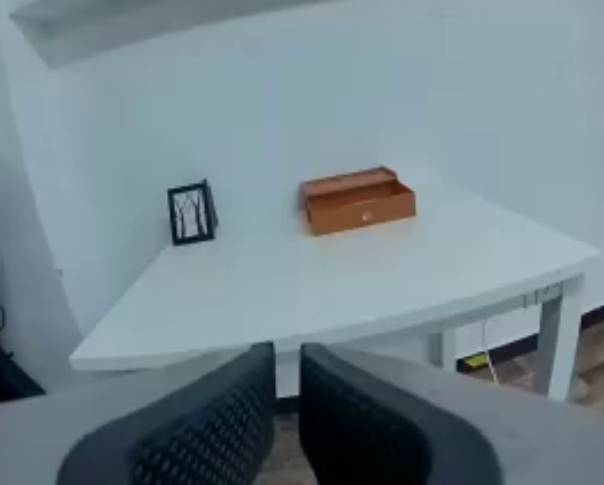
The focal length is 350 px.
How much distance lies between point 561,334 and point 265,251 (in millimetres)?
621

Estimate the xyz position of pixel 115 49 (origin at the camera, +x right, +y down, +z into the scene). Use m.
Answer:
(-0.591, -0.589, 0.890)

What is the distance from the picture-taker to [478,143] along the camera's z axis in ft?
3.58

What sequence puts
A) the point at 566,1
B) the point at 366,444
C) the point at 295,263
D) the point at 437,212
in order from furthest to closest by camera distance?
the point at 566,1 > the point at 437,212 > the point at 295,263 > the point at 366,444

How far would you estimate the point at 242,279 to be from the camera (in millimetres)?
686

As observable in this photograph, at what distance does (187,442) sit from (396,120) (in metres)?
1.11

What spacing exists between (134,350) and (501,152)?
48.51 inches

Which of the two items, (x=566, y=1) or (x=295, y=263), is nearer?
(x=295, y=263)

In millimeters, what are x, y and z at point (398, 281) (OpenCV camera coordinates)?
(156, 66, 564)

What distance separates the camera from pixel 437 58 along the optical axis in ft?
3.21

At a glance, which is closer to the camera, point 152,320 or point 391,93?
point 152,320

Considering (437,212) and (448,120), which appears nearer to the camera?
(437,212)

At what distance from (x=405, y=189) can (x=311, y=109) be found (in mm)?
388

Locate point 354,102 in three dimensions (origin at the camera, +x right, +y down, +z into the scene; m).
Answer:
(0.169, -0.429, 1.008)

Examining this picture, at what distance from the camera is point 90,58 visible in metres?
0.89

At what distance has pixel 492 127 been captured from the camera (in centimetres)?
107.7

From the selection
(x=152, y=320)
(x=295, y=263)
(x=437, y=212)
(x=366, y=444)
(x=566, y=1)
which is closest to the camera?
(x=366, y=444)

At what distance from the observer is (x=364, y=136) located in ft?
3.44

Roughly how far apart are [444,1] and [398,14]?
177mm

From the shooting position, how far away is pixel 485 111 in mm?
1055

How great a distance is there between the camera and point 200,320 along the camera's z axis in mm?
559

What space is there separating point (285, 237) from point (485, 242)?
460 millimetres

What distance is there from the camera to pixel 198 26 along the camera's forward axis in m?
0.89
